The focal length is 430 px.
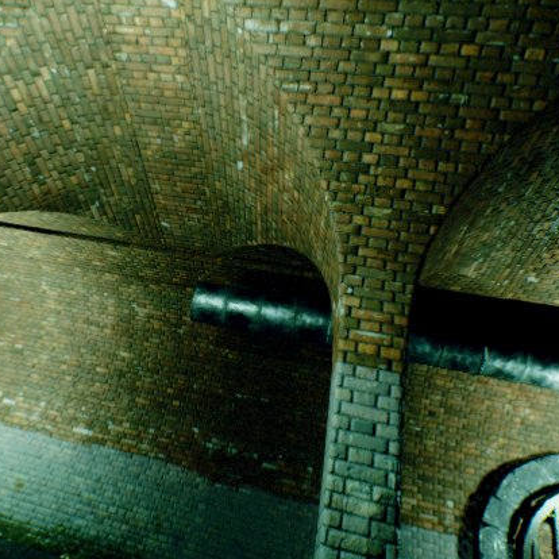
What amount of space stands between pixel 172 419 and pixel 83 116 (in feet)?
17.5

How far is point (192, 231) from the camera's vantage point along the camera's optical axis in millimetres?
6321

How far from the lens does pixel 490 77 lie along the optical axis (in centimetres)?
357

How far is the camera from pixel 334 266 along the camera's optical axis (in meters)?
3.83

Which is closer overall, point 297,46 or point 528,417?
point 297,46

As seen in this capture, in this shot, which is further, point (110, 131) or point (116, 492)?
point (116, 492)

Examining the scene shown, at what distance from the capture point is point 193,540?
6793 mm

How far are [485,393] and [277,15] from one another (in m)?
6.58

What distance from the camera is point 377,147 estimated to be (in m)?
3.76

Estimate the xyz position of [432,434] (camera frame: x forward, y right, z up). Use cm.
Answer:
(760, 251, -255)

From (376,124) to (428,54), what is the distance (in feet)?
2.18

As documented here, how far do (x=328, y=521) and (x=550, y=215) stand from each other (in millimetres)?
4114

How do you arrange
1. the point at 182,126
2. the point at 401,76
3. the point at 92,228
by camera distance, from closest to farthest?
the point at 401,76 < the point at 182,126 < the point at 92,228

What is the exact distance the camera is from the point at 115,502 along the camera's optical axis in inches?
277

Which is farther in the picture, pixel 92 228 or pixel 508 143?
pixel 92 228

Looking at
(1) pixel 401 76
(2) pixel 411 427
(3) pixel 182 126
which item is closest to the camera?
(1) pixel 401 76

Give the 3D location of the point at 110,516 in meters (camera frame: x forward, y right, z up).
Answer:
(6.92, -2.75, -3.79)

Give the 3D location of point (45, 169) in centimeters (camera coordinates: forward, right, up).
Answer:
(508, -292, 137)

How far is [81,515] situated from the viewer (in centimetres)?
691

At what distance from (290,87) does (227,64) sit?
751 millimetres

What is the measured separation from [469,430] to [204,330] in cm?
475

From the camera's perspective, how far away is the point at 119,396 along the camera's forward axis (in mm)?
7951

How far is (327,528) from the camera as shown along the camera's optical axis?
2556 mm
